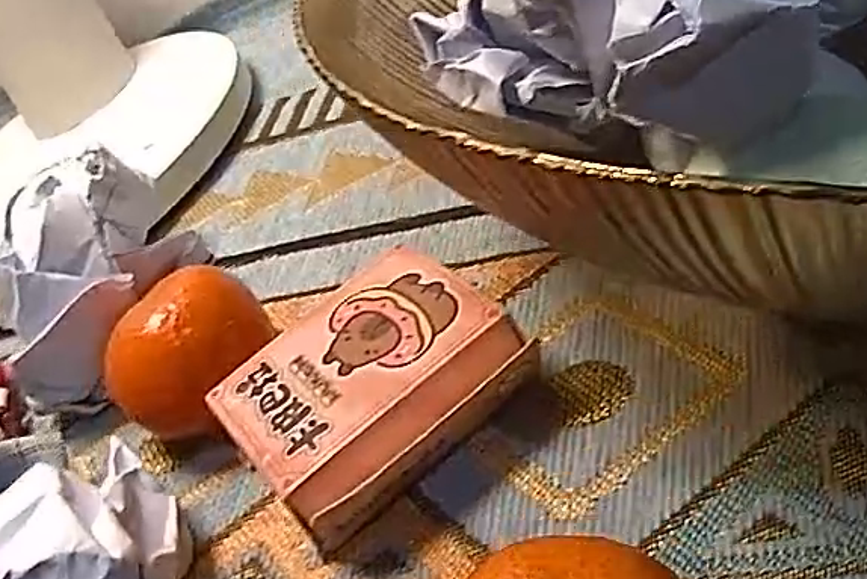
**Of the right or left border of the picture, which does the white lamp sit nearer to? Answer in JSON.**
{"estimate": "left"}

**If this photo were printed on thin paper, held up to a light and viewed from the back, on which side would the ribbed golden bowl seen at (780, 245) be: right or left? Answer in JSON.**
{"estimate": "left"}

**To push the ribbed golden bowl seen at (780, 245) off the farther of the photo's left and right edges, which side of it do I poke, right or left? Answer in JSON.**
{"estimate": "right"}

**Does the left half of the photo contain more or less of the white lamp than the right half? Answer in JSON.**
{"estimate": "more"}

